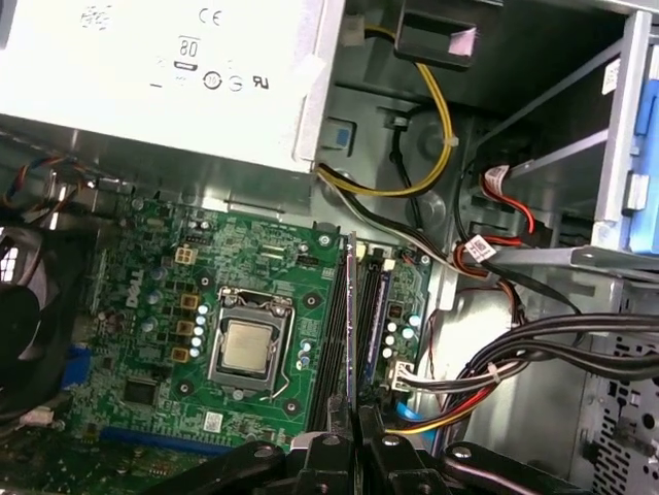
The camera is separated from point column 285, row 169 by 0.15 metres.
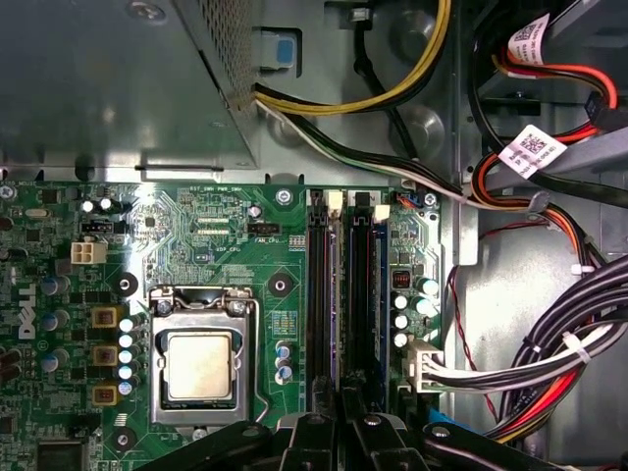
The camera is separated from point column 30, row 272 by 0.18 metres.
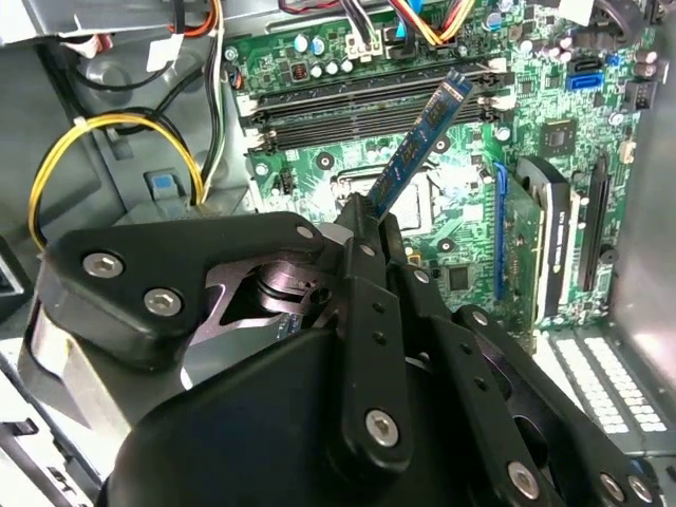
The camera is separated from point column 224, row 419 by 0.06 metres.
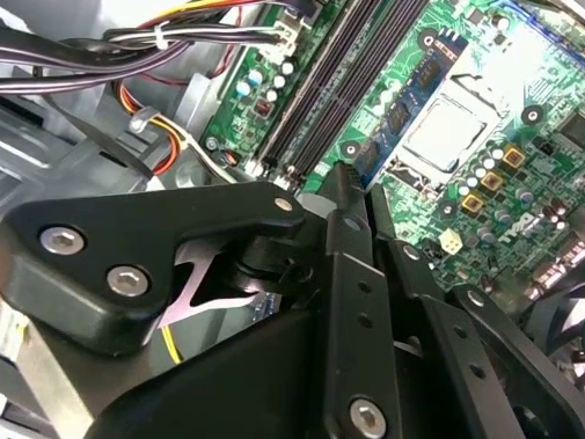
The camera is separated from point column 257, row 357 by 0.08 metres.
